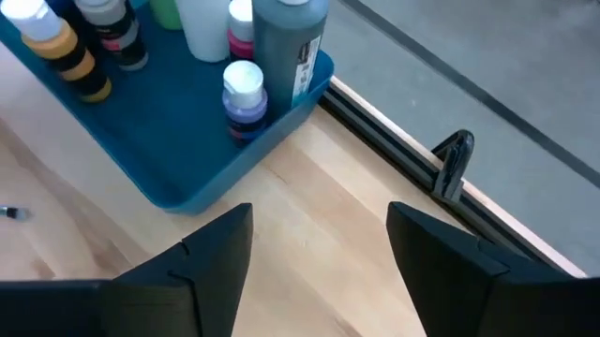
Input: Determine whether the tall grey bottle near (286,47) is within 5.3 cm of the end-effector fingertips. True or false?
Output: False
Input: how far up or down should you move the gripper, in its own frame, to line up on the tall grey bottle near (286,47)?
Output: 5.8 cm up
